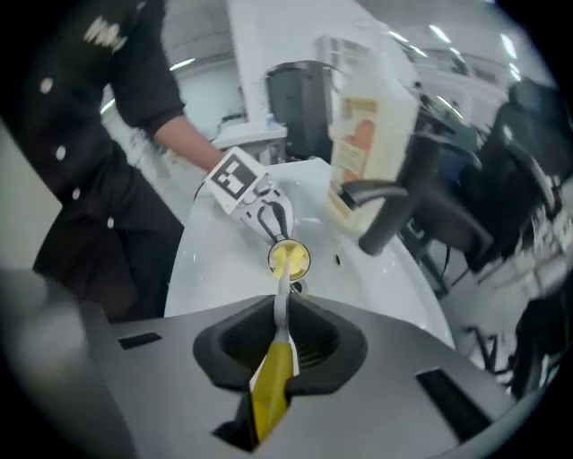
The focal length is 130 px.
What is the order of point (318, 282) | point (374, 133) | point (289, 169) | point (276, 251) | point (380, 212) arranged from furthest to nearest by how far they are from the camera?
1. point (289, 169)
2. point (318, 282)
3. point (276, 251)
4. point (380, 212)
5. point (374, 133)

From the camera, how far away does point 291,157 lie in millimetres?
1022

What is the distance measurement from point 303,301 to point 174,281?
215 mm

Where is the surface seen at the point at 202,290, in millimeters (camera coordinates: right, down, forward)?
(-135, 99, 185)

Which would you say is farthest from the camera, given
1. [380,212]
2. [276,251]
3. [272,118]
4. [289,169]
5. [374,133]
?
[272,118]

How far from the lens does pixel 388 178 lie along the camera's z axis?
0.477ft

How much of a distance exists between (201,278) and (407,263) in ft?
1.135

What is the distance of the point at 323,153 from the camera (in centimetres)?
105.5

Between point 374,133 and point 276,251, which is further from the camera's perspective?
point 276,251

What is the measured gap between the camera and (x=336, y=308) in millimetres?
77

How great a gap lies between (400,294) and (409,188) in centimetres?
15.3

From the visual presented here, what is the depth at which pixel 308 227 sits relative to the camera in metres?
0.336

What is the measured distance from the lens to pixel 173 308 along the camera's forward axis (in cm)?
14.9

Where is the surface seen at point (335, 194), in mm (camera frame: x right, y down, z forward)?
(91, -65, 236)

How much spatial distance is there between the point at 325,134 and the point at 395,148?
1.134 m

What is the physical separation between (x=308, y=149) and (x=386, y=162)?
1.038 m

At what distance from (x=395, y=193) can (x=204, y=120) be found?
8.235 feet

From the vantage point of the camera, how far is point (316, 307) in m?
0.081

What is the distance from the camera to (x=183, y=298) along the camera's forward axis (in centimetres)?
16.3

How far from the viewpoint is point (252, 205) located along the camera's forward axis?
0.236 meters

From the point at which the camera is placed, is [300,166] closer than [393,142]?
No

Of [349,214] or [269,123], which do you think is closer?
[349,214]

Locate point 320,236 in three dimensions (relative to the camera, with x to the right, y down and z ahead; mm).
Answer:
(73, 15, 286)
